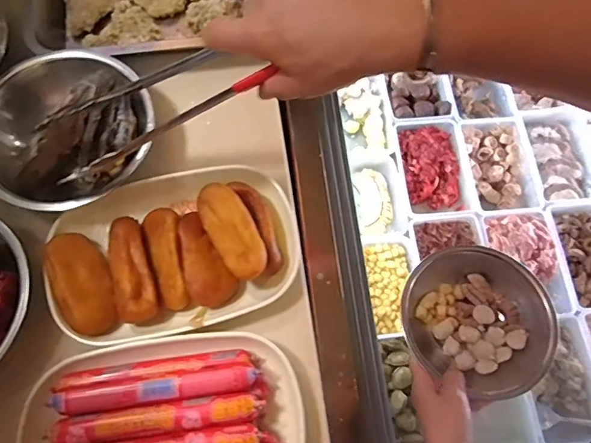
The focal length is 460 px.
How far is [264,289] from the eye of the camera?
408 mm

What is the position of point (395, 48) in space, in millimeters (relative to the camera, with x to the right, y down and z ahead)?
(53, -91, 240)

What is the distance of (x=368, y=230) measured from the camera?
767mm

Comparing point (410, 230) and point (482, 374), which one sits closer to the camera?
point (482, 374)

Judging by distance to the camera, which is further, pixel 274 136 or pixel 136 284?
pixel 274 136

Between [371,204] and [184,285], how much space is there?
475mm

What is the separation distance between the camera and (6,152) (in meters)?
0.396

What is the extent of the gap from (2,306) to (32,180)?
0.365 ft

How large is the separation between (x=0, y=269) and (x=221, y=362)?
209mm

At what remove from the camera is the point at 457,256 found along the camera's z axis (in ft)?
1.758

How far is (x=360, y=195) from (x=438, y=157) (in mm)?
153

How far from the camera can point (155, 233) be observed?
1.336 feet

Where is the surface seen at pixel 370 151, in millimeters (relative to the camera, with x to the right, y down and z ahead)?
(133, -125, 811)

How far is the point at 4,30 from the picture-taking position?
0.463 meters

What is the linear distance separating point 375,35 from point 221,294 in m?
0.246

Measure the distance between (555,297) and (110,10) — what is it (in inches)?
29.26

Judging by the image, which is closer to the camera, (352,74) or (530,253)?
(352,74)

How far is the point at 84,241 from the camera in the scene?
1.320 feet

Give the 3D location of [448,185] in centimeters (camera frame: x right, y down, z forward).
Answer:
(27.1, -6.5, 80.9)

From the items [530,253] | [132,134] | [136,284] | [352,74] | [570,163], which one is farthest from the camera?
[570,163]

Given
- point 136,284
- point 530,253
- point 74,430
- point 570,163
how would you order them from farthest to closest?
point 570,163, point 530,253, point 136,284, point 74,430

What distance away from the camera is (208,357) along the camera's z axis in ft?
1.216

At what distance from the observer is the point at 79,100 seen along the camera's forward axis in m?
0.438
